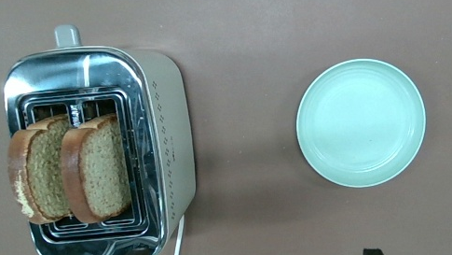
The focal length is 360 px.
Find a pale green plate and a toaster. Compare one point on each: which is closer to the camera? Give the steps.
Pale green plate: pixel (362, 120), depth: about 56.8 cm
Toaster: pixel (86, 82), depth: about 37.4 cm
Compare the depths: 37.4 < 56.8
Closer to the camera: toaster
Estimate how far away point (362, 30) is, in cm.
55.2
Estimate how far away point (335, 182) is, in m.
0.567
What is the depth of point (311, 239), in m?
0.601
